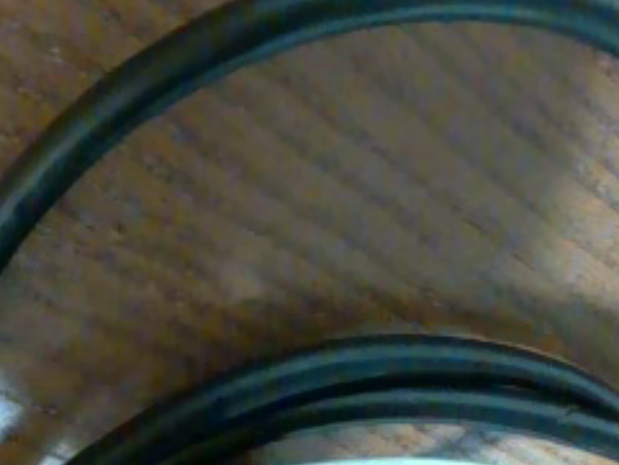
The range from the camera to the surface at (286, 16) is 0.07 m.
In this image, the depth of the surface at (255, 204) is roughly 0.08 m.
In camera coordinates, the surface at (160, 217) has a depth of 0.07 m.
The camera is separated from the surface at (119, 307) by 0.08 m.
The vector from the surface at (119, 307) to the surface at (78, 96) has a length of 0.02 m.
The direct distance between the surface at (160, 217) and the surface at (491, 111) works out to 0.03 m.
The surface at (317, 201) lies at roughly 0.08 m from the camera.
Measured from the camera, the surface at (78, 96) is 0.07 m away.
